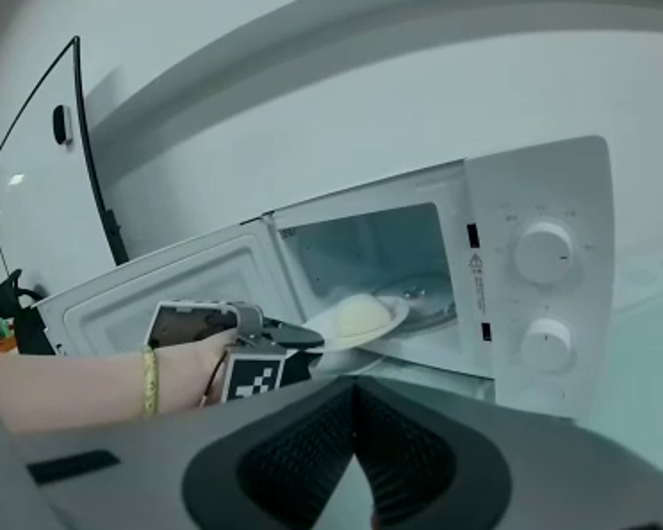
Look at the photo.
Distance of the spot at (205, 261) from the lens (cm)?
38.1 centimetres.
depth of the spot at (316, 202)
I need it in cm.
34.8 centimetres.
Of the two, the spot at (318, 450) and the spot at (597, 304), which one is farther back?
The spot at (597, 304).
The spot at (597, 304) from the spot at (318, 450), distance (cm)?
20.3 centimetres.
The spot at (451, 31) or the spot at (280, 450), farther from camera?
The spot at (451, 31).
